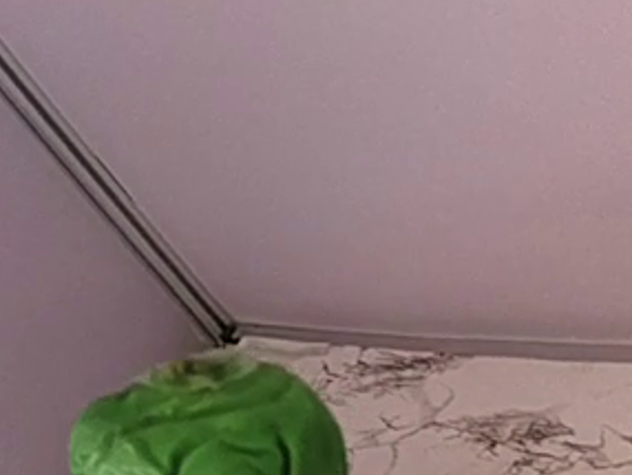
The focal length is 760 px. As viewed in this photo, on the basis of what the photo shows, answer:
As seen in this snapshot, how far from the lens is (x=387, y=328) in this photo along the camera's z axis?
764 millimetres

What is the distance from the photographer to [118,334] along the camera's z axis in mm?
854

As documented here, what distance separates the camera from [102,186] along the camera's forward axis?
83.4cm

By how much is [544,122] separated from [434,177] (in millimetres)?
114

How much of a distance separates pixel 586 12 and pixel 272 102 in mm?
277

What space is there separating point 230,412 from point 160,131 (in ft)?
2.188

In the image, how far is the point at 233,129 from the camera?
2.163 feet

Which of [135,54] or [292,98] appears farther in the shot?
[135,54]

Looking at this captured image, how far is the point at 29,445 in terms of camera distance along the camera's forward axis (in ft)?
2.507

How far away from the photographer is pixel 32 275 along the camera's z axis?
783 mm

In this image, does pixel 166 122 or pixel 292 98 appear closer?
pixel 292 98

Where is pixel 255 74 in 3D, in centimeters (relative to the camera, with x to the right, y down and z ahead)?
(-4.7, -12.9, 59.1)

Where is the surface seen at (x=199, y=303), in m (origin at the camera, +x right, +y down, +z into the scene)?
(-0.140, 0.080, 0.913)

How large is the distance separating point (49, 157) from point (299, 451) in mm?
795

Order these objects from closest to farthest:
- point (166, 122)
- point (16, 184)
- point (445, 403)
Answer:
point (445, 403), point (166, 122), point (16, 184)

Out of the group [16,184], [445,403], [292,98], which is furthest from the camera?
[16,184]

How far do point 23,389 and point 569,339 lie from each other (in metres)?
0.550

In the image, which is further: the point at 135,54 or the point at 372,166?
the point at 135,54

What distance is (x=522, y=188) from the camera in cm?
53.3

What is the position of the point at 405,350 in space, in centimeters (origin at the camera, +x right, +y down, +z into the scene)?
(8.5, 10.6, 71.4)

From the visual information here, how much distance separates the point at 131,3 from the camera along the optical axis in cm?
60.1

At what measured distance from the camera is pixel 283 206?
703 millimetres

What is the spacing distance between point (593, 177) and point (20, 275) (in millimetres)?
581
